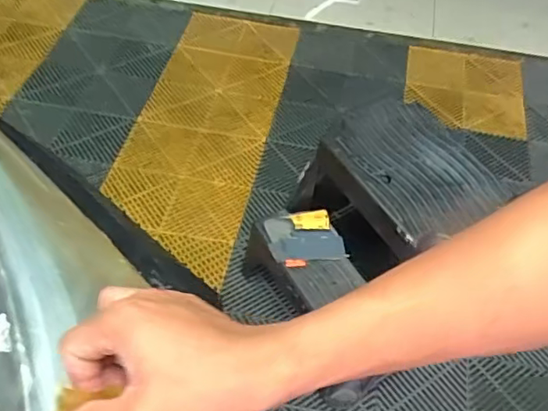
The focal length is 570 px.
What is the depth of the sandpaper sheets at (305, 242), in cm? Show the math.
Endpoints: (267, 245), (338, 233)
Actual size ≈ 15.5 cm
Apparent size = sqrt((338 - 267)^2 + (245 - 233)^2) = 72 px
Distance = focal length * actual size / apparent size = 570 * 15.5 / 72 = 122.7 cm
